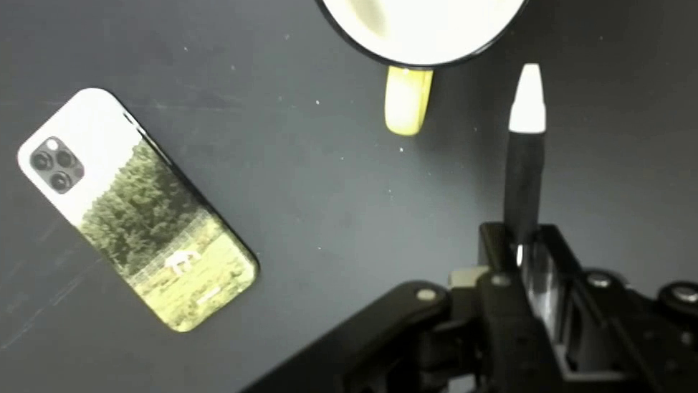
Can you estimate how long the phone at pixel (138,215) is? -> 153 mm
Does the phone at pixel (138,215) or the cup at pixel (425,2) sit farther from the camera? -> The phone
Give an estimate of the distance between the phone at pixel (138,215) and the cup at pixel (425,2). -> 217 mm
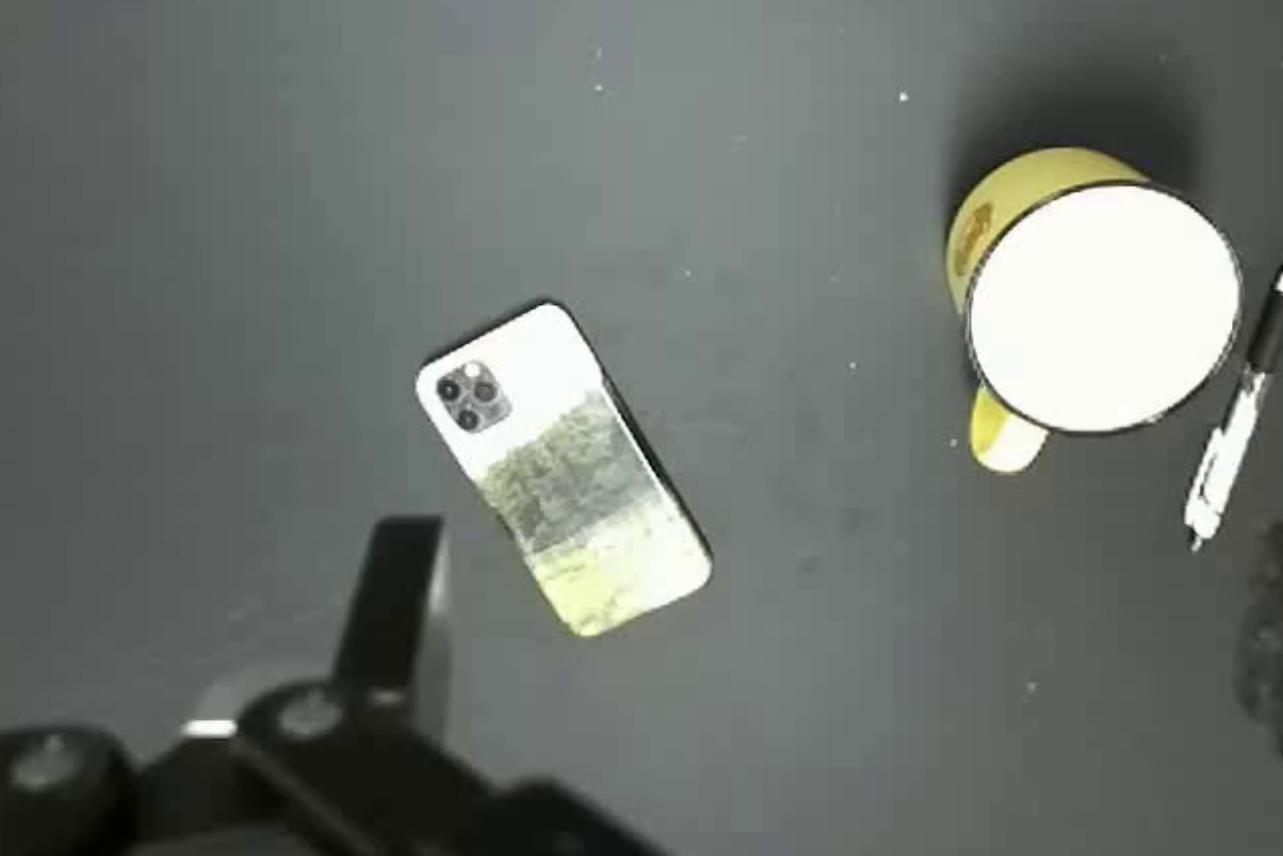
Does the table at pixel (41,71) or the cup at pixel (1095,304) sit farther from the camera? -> The table
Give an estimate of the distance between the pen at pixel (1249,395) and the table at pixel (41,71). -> 521 mm
